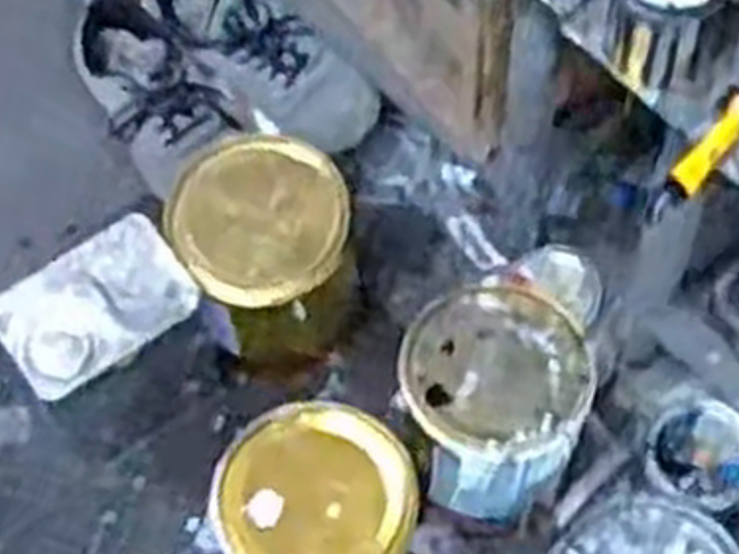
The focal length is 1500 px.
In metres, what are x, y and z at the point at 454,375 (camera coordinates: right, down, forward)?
(0.070, 0.080, 1.221)

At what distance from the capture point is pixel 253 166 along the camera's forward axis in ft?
4.288

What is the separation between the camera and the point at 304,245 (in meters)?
1.265

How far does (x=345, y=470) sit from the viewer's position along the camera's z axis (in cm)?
118.6

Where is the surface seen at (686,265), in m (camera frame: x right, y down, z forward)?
(0.275, -0.010, 1.278)

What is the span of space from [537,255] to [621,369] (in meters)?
0.147

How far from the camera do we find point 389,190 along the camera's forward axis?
1515mm

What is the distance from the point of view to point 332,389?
1.455 metres

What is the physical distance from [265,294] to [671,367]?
1.326 feet

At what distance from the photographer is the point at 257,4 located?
4.887ft

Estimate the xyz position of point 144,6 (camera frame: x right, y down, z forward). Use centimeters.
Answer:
(-22.8, -27.6, 153.8)

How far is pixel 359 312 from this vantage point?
1449 mm

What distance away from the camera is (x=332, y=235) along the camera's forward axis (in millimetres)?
1262

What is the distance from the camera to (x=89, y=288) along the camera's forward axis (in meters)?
1.256
